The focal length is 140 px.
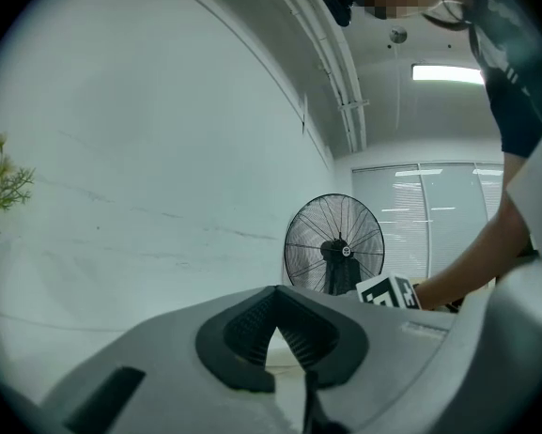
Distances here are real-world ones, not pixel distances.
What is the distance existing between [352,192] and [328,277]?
163.5 centimetres

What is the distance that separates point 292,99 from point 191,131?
3.484ft

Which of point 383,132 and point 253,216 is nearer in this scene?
point 253,216

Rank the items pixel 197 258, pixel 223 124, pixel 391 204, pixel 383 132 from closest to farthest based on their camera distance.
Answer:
pixel 197 258
pixel 223 124
pixel 391 204
pixel 383 132

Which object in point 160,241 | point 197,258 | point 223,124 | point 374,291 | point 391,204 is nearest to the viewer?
point 374,291

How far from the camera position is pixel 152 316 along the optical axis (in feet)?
0.85

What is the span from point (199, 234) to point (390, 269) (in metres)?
2.24

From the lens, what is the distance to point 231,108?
0.50 metres

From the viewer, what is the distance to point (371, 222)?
35.75 inches

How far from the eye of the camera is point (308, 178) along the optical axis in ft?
3.85

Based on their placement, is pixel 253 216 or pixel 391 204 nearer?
pixel 253 216

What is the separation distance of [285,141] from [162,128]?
72.7cm

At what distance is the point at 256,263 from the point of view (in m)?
0.61

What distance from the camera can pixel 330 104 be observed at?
2.00 meters

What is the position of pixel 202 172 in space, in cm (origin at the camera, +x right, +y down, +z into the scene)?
(-21.7, -14.2, 41.3)

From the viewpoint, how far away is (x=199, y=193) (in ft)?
1.33

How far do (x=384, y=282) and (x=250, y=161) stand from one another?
0.60 m

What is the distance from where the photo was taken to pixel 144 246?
0.27 meters

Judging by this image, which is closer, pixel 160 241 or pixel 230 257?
pixel 160 241

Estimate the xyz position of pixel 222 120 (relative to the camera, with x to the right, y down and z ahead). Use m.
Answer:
(-0.185, -0.370, 0.468)

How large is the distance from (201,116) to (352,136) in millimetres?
2208

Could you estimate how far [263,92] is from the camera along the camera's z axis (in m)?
0.69

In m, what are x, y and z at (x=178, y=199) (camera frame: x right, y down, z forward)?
(-0.256, -0.050, 0.353)
